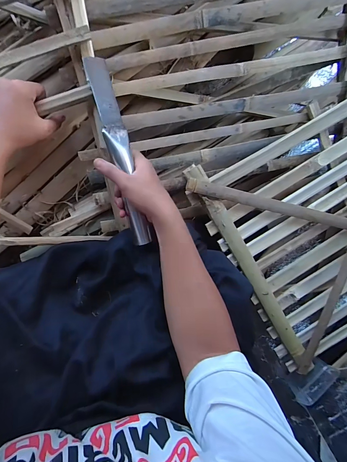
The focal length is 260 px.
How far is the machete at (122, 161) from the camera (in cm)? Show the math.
Edge pixels: (92, 56), (147, 242)
Actual span: about 29.1 cm
Apparent span = sqrt((147 - 92)^2 + (242 - 56)^2) = 194 px
Distance from the camera = focal length * actual span / apparent span = 260 * 29.1 / 194 = 39.0 cm
